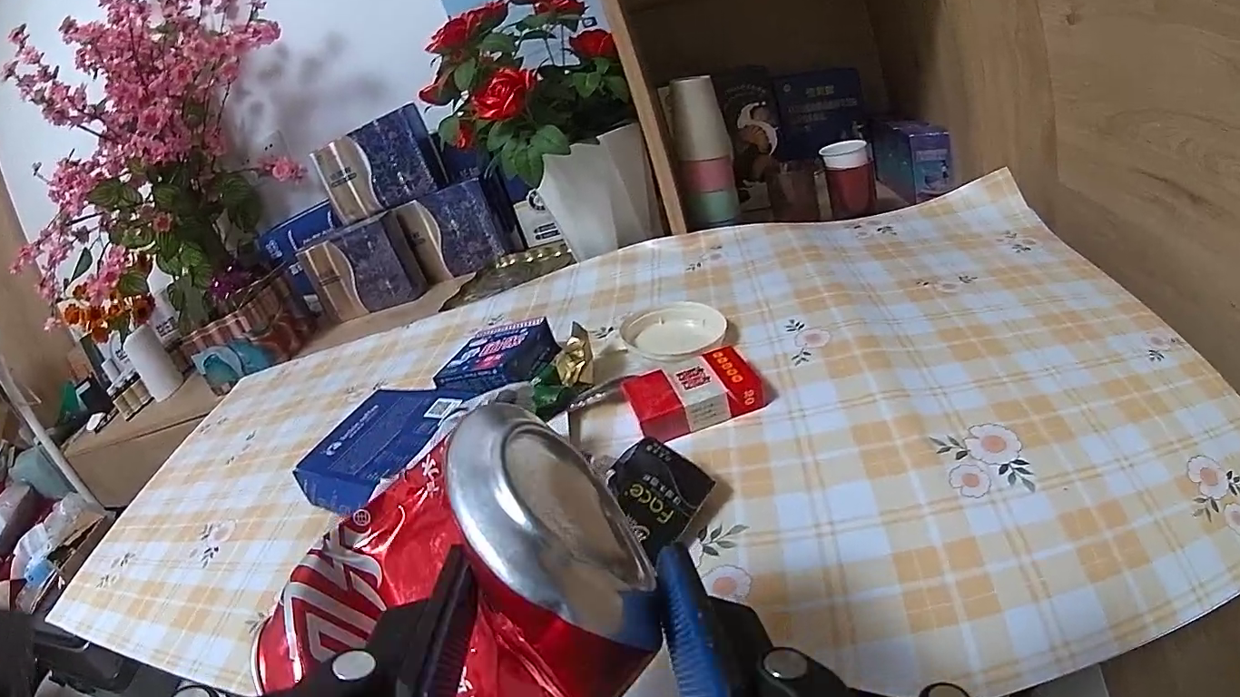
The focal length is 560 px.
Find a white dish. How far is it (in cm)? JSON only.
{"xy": [675, 330], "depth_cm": 48.3}
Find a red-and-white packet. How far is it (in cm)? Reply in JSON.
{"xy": [715, 387], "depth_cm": 36.7}
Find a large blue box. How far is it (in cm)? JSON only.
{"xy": [378, 441], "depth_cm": 41.5}
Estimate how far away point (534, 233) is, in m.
0.958
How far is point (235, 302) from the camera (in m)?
1.048
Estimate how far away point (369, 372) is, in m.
0.659
